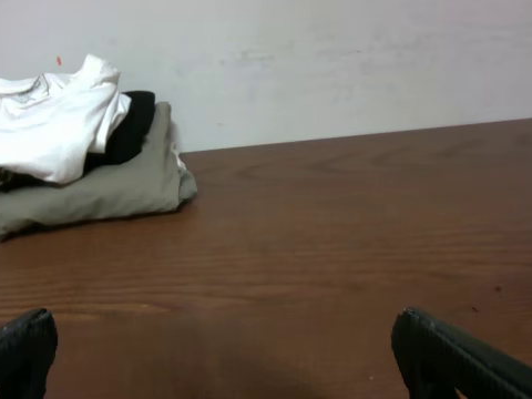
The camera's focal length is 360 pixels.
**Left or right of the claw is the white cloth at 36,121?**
Left.

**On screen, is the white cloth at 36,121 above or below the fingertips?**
Above.

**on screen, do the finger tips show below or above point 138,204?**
Below.

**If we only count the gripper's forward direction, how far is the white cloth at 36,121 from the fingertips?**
~0.320m.

